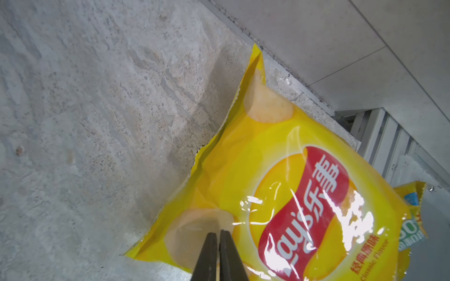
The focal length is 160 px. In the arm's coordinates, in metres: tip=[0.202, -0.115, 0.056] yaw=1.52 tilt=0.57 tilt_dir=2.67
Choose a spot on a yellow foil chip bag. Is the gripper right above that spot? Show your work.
Yellow foil chip bag: at (314, 177)
Where the gripper would land: (205, 212)
Offset right in the image ≈ 0.054 m
Offset up in the image ≈ 0.035 m
Image right, in the arm's axes = (cos(yaw), sin(yaw)) = (cos(1.52), sin(1.52)) = (0.051, 0.999)
Image up, in the arm's axes = (-sin(yaw), cos(yaw)) = (-0.999, 0.051)
Move = offset right * image right + offset up * image up = 0.054 * (0.051, 0.999) + 0.035 * (-0.999, 0.051) = (-0.032, 0.056) m
New position = tip + move = (0.202, -0.115) + (-0.032, 0.056) = (0.170, -0.059) m
Distance to move = sqrt((-0.032)^2 + 0.056^2) = 0.064 m
Lined up (within 0.02 m)? 0.064 >= 0.02, so no
